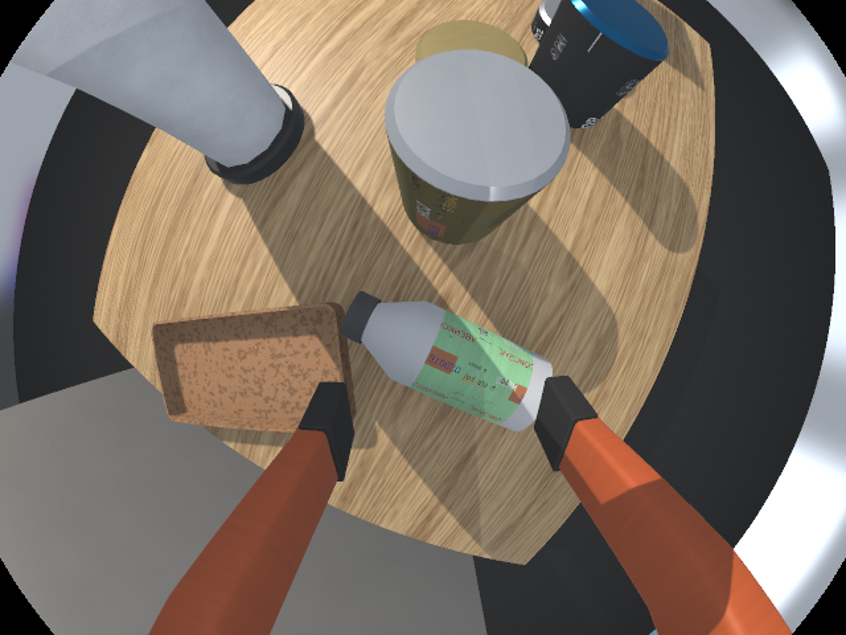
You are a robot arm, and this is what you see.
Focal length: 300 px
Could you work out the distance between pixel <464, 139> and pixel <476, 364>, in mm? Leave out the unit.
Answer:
111
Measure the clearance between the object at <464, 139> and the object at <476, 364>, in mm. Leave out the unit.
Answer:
40
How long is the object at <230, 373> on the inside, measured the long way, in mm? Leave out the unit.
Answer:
177
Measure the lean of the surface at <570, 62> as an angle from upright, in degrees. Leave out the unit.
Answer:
0
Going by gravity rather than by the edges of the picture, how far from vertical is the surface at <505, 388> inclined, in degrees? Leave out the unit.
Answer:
86
